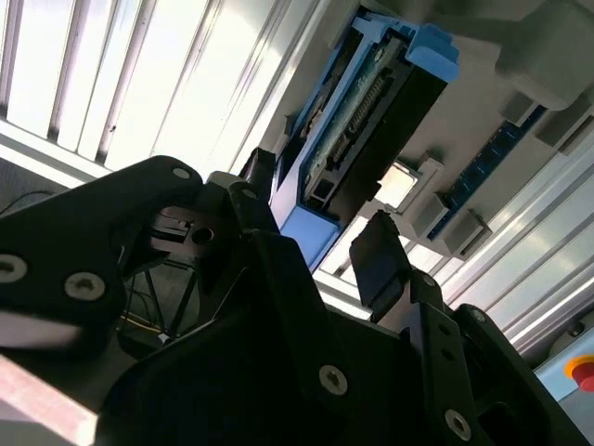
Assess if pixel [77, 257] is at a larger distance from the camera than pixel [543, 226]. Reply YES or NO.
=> NO
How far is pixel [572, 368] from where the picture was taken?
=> 37.0 centimetres
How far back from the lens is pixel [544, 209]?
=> 32.3 centimetres
